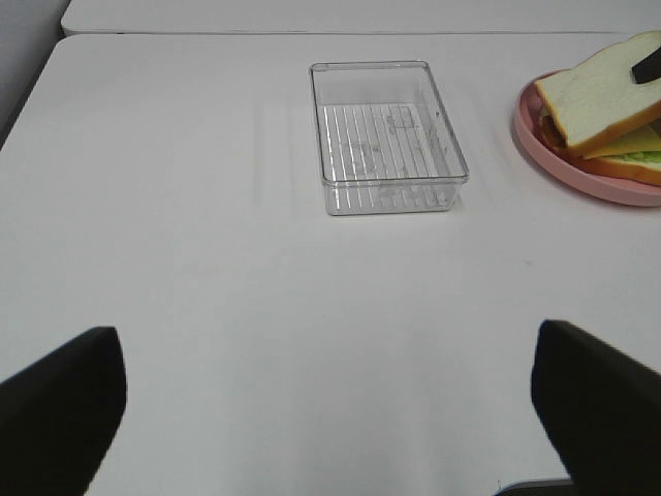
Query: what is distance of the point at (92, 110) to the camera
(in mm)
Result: Its depth is about 571 mm.
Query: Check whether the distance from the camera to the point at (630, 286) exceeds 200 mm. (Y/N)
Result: Y
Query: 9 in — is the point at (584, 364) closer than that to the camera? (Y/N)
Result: Y
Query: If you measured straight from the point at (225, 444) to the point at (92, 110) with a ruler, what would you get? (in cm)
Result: Approximately 40.6 cm.
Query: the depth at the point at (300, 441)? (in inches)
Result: Roughly 13.6 in from the viewpoint.
